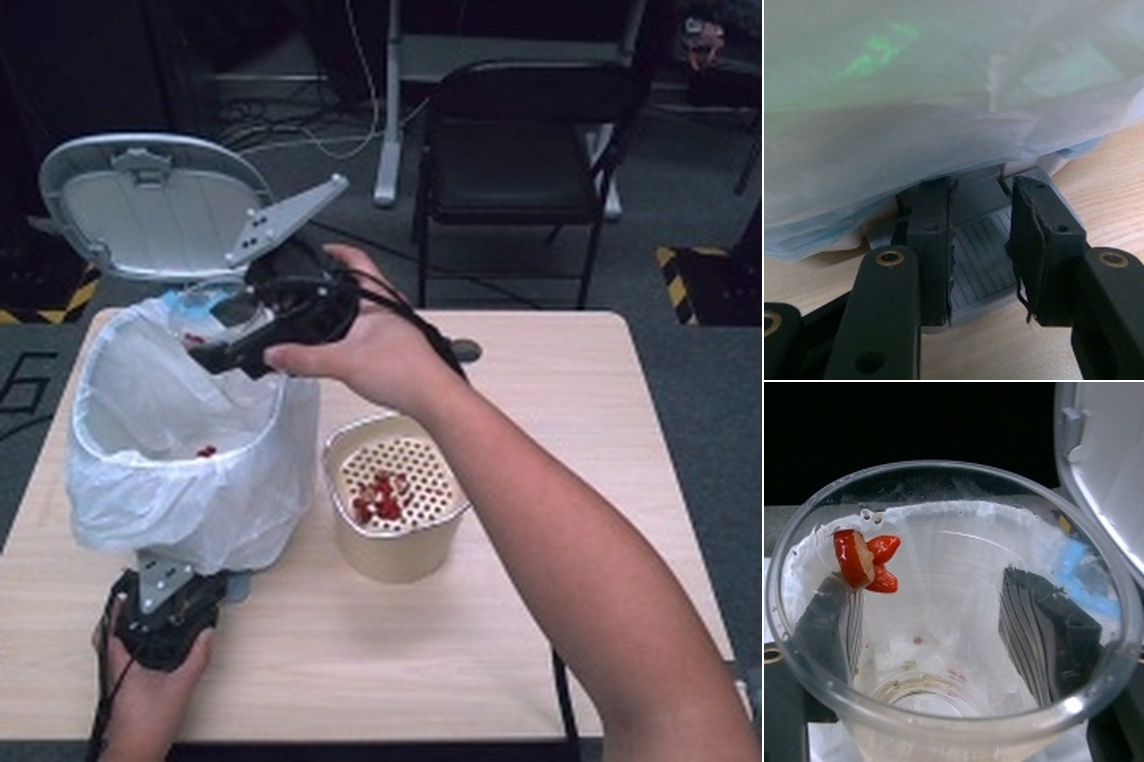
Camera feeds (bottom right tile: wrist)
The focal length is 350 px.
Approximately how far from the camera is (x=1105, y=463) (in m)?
0.229

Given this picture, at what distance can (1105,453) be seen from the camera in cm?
22.7

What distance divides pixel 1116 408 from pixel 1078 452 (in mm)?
41

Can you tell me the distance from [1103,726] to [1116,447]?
19.2cm

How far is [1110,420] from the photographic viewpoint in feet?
0.710

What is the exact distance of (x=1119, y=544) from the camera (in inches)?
9.05

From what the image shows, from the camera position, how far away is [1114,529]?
9.21 inches

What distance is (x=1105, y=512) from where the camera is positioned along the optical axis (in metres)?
0.239

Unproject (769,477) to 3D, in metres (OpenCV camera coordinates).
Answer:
(-0.699, -0.359, 1.214)

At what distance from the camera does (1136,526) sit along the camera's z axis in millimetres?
217

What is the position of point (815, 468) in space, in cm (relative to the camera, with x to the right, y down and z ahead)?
(-51.5, -38.7, 121.7)

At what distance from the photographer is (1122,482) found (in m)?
0.219

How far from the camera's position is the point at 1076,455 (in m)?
0.249

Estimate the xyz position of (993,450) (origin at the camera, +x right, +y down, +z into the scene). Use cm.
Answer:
(13.6, -44.4, 129.6)

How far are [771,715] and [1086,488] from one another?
24.3cm

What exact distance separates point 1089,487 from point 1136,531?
0.047 meters
